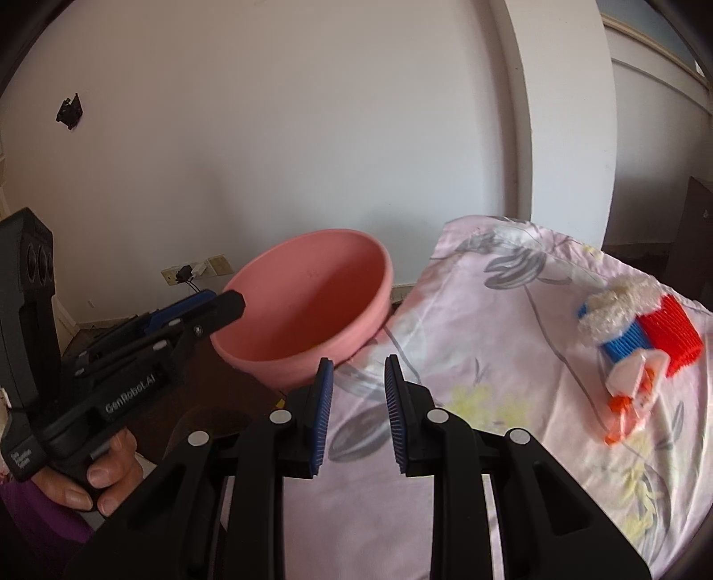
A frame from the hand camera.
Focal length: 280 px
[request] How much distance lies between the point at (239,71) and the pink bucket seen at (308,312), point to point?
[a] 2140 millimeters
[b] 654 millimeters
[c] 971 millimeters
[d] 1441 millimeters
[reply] b
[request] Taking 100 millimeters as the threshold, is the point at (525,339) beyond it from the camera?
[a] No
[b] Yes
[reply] b
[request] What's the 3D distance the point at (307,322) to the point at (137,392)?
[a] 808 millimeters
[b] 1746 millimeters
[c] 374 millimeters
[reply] c
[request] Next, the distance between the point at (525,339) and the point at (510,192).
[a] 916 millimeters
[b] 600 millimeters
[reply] b
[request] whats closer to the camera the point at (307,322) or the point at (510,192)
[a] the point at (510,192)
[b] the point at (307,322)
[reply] b
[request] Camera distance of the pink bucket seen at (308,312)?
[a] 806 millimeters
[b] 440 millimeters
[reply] b
